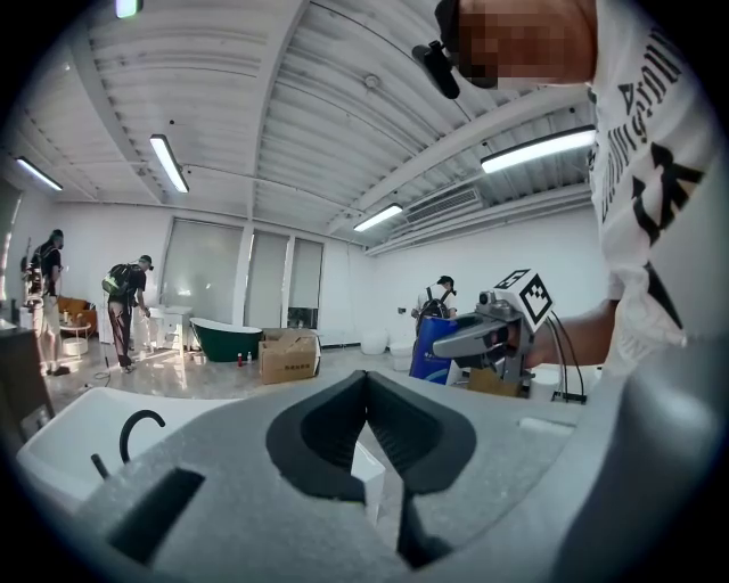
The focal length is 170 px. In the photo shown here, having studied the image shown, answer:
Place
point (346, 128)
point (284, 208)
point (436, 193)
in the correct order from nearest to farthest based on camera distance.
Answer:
point (346, 128) < point (436, 193) < point (284, 208)

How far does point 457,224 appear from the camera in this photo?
2614mm

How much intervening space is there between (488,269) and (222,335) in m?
4.577

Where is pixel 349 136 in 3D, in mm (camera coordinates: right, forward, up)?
(-164, 1495, 1643)

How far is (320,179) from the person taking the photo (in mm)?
2267

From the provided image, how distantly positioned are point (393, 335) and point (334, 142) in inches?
154.47

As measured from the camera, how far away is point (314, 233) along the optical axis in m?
4.075

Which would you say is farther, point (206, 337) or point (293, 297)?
point (293, 297)

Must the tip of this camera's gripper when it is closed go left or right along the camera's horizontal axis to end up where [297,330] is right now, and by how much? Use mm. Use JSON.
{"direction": "left", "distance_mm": 1145}

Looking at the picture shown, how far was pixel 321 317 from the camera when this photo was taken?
13.584ft

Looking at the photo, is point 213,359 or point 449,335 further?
point 213,359

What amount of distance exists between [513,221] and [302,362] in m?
3.864

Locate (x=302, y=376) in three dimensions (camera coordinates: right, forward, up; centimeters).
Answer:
(-90.2, 226.4, -129.3)

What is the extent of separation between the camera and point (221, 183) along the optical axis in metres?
2.088

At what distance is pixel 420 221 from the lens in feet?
9.781

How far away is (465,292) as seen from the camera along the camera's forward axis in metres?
2.862

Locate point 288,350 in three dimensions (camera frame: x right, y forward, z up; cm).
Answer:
(-103.6, 217.0, -85.7)

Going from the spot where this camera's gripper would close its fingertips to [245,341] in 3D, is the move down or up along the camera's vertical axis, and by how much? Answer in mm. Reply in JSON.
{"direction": "down", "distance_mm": 860}

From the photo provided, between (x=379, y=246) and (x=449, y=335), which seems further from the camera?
(x=379, y=246)

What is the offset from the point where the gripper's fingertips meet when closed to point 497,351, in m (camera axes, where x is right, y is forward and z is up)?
(0.182, 0.092, -0.038)

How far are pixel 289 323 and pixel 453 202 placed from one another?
158.17 inches

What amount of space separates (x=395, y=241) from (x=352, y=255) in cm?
138.9

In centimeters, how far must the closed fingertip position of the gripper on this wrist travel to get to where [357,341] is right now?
471.6

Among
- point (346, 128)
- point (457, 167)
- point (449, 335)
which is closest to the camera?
point (449, 335)

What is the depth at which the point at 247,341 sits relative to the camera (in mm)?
2558

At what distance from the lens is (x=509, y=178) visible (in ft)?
5.529

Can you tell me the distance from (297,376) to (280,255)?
2.659 m
